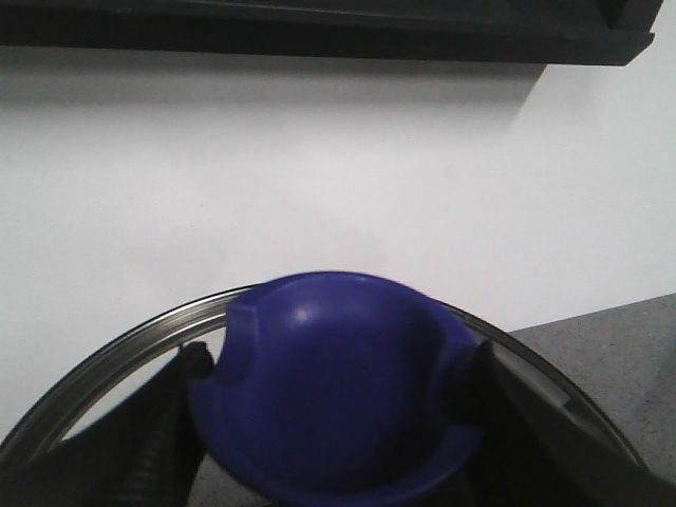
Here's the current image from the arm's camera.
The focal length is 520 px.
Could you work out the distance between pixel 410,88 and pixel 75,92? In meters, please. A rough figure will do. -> around 0.21 meters
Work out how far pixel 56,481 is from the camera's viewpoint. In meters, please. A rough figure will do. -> around 0.06 meters
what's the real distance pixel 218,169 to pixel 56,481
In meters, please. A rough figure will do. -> around 0.29 meters
